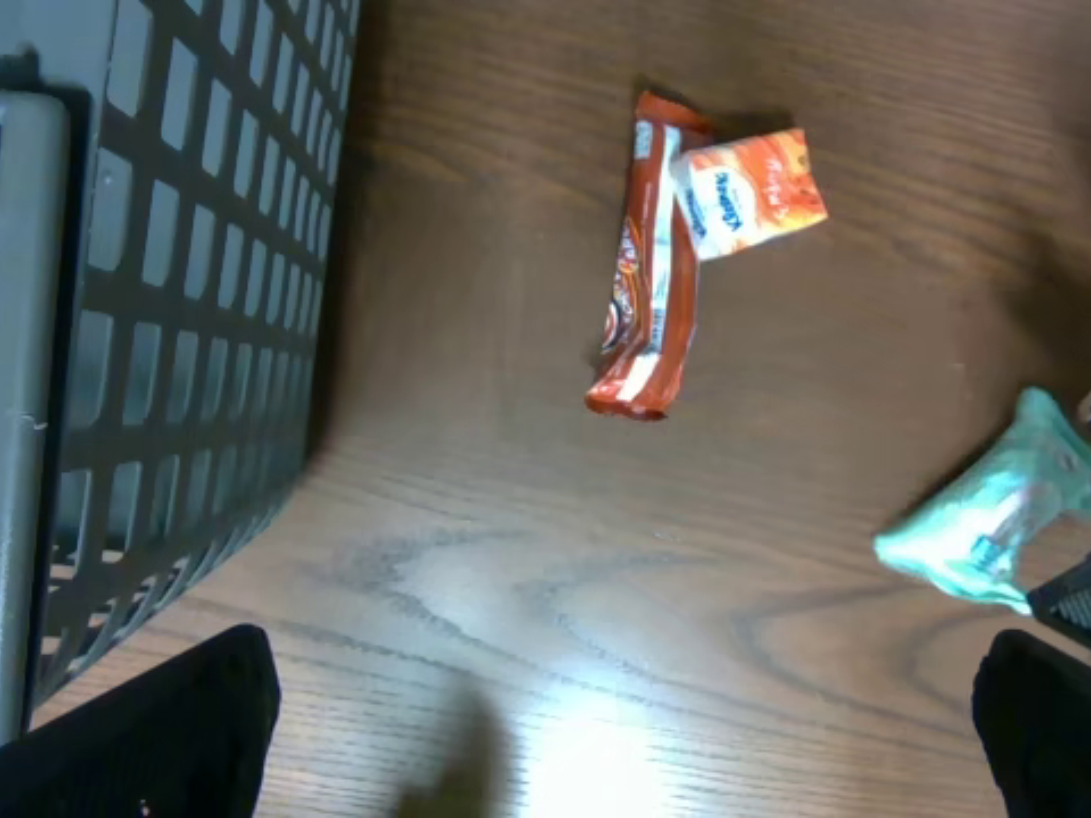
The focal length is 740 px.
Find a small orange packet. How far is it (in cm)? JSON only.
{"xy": [748, 201], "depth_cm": 36.4}
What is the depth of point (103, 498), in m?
0.181
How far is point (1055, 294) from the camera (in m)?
0.425
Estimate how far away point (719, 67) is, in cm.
41.1
